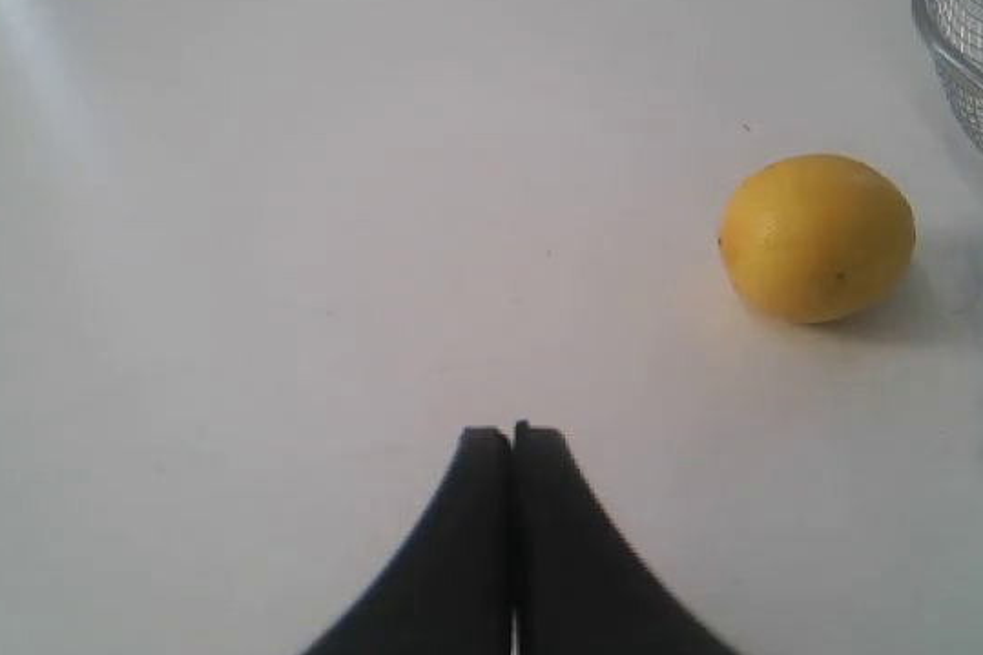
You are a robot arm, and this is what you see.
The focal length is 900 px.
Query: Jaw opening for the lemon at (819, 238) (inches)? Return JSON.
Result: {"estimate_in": 2.4}
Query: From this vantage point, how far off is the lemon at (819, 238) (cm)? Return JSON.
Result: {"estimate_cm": 27.4}
